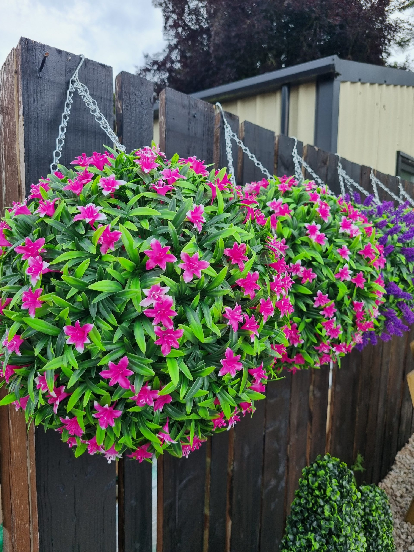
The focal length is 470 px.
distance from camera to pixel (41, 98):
0.777 metres.
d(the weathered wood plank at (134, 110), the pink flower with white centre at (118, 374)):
0.541 metres.
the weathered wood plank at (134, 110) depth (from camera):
0.895 metres.
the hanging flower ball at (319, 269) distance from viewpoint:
0.866 metres.
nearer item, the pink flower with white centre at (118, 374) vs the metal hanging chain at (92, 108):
The pink flower with white centre.
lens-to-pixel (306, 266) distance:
0.871 metres.
